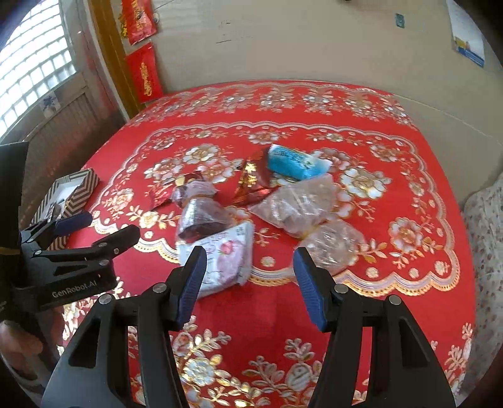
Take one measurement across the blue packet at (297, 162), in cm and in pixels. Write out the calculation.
Actual size ≈ 3.5 cm
Edges: (293, 178), (301, 151)
Size in the image = √((301 - 293)² + (178 - 151)²) = 28 px
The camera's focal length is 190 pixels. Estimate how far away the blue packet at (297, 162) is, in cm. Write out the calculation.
Depth = focal length · actual size / size in the image = 190 · 3.5 / 28 = 23.8 cm
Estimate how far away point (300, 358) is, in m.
0.12
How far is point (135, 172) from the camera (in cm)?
30.8
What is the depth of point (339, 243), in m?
0.14
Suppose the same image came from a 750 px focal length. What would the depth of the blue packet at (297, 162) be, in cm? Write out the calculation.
Depth = focal length · actual size / size in the image = 750 · 3.5 / 28 = 93.8 cm
